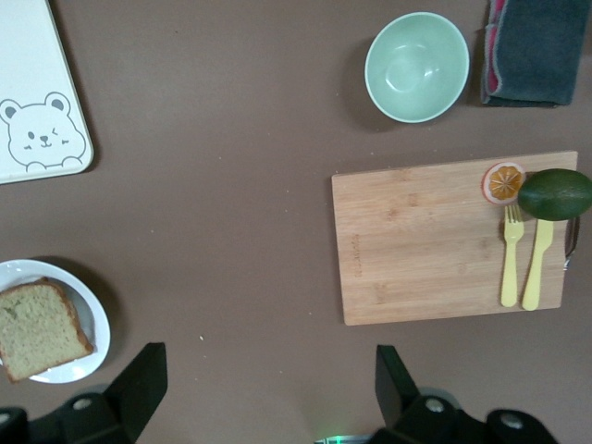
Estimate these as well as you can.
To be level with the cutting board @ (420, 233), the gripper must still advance 0.351m.
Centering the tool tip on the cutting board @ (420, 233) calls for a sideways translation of 0.189m to the right.
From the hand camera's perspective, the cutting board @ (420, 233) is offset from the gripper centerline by 0.005m up.
